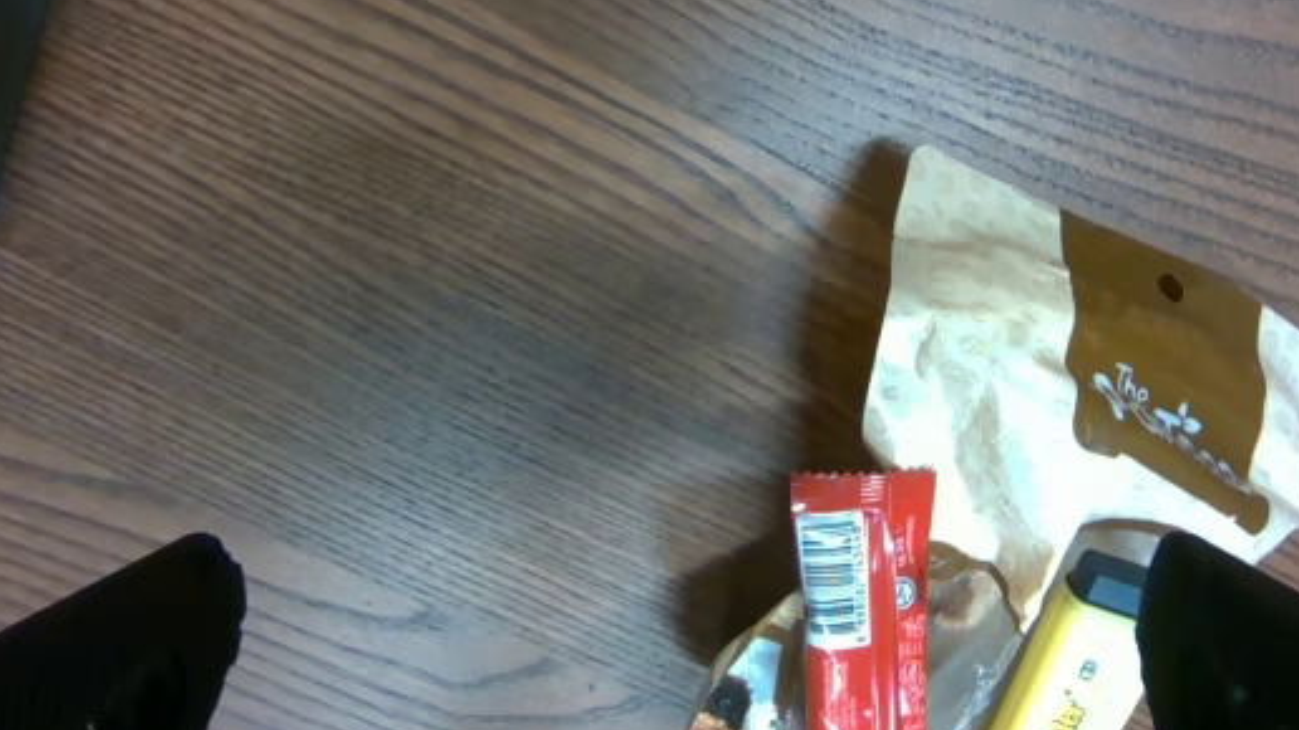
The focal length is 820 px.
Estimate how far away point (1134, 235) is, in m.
0.222
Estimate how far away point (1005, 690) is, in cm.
20.1
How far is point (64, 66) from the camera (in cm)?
20.3
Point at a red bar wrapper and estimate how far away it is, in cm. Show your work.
Position in the image: (862, 514)
Opposite edges: (806, 607), (925, 607)
Span in pixels = 925 − 806 = 119 px
True span ≈ 2.8 cm
Distance = focal length × true span / span in pixels = 820 × 2.8 / 119 = 19.3 cm
